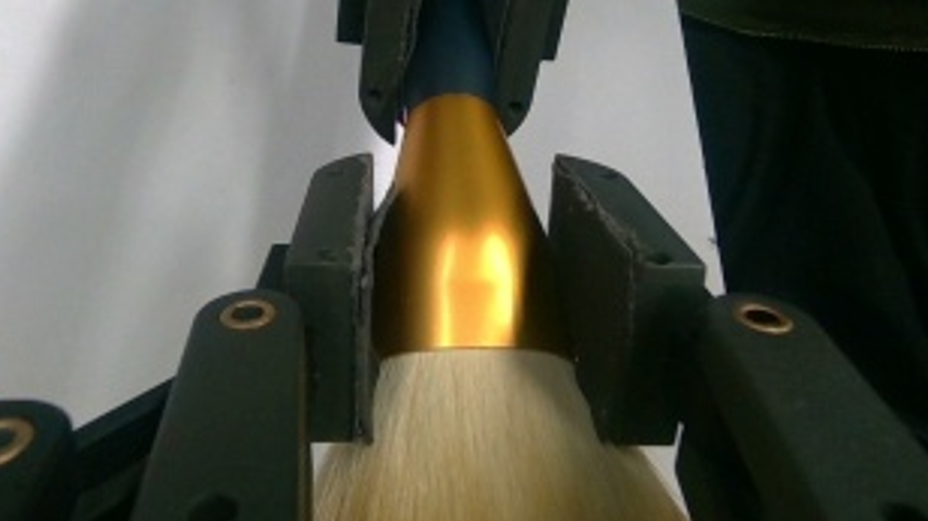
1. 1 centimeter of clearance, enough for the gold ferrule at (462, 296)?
No.
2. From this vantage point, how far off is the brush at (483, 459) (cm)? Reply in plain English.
6.4 centimeters or so.
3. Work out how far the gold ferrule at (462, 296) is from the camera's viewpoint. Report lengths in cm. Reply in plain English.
Estimated at 7.7 centimeters.
